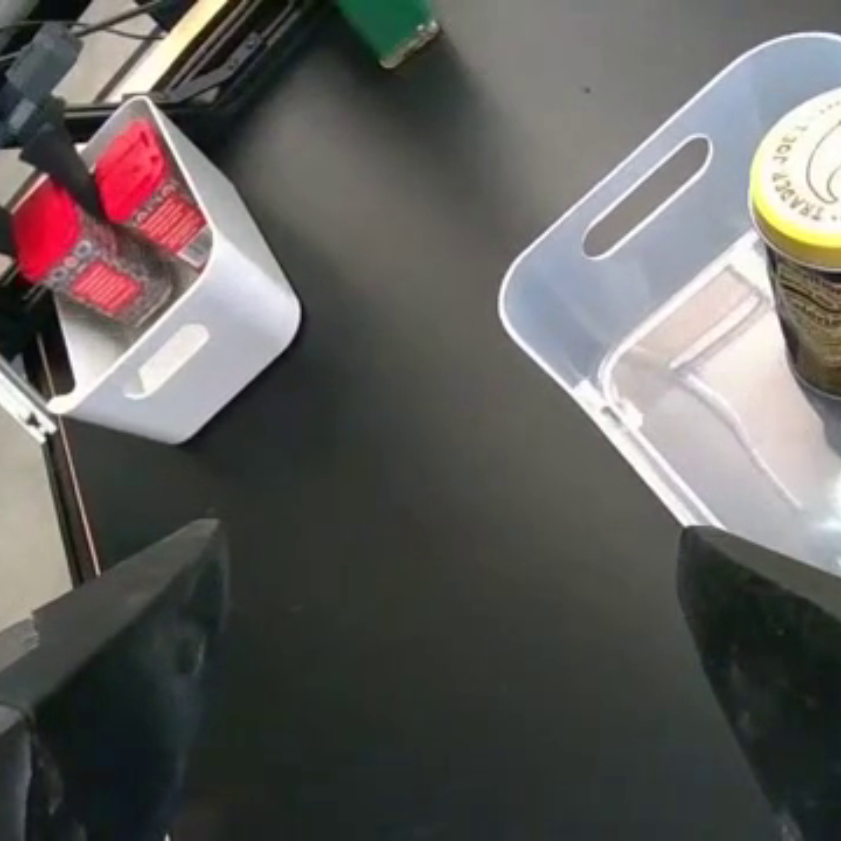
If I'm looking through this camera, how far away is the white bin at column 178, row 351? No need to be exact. 40 cm
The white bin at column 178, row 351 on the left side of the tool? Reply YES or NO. YES
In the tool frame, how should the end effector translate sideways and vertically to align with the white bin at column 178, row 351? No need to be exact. left: 12 cm and down: 5 cm
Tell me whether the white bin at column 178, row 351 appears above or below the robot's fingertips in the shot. above
